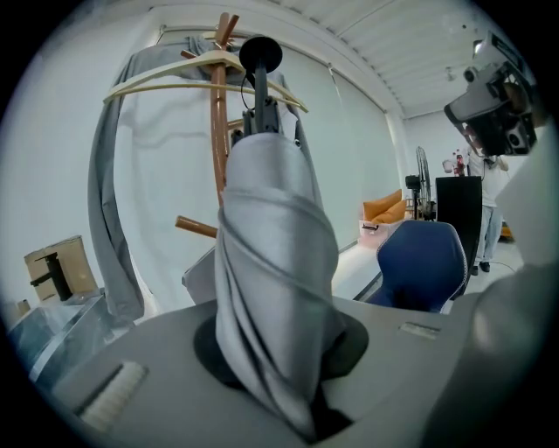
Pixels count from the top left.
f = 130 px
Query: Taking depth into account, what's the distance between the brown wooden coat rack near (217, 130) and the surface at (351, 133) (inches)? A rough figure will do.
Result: around 58 inches
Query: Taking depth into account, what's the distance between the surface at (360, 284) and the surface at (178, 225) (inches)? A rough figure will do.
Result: around 53 inches
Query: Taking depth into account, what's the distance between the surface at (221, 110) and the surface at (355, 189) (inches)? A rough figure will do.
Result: around 51 inches
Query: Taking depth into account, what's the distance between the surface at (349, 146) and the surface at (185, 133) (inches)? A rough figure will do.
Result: around 54 inches
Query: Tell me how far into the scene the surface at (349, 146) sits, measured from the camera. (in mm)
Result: around 1101 millimetres
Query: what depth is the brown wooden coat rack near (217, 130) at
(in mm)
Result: around 197 millimetres
